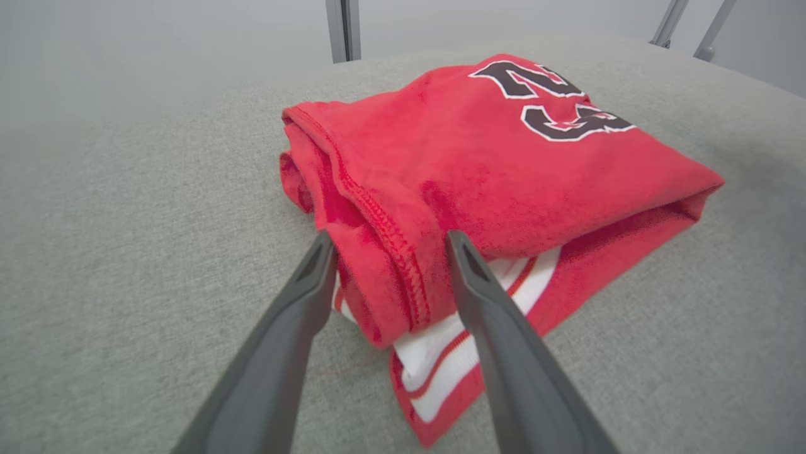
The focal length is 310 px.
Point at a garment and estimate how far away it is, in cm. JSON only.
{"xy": [482, 152], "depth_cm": 14.6}
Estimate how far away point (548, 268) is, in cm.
13.4
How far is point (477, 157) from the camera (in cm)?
14.1
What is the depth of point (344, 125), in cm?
16.5
